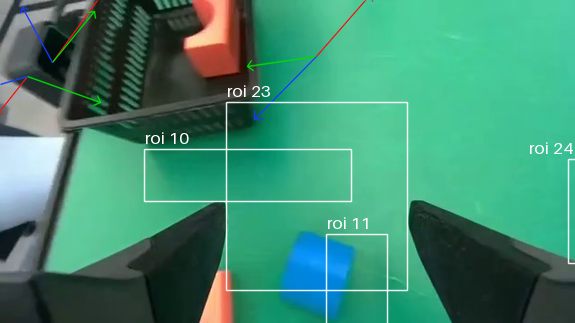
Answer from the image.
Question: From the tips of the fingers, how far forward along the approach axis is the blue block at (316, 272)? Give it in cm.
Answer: In the pointing direction, the distance still to close between the jaws and the blue block at (316, 272) is 2 cm.

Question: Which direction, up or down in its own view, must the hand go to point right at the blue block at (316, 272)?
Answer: In the wrist camera frame, the gripper points at the blue block at (316, 272) by going down.

